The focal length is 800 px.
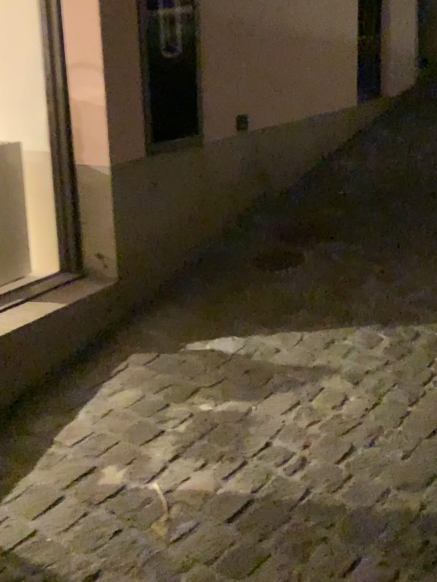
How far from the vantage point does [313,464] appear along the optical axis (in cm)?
204

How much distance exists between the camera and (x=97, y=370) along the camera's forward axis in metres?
2.61

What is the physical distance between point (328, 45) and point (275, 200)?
1.26m

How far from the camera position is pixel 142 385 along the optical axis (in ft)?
8.16

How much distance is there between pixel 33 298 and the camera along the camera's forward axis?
8.97ft

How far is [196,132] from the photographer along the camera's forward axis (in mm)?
3373

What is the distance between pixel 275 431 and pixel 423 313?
80 centimetres

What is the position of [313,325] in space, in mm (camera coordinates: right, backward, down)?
(324, -2736, 115)

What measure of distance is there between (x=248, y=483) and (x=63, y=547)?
0.45 m

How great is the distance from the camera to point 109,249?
2.92 m

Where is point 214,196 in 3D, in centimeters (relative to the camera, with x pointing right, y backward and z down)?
(-2, -360, -43)

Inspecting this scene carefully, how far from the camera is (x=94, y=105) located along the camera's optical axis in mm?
2744

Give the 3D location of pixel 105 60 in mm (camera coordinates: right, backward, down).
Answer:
(-395, -2725, -801)

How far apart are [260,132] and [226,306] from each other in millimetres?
1337

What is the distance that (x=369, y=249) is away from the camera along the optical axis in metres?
3.26

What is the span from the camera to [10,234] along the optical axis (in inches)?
113
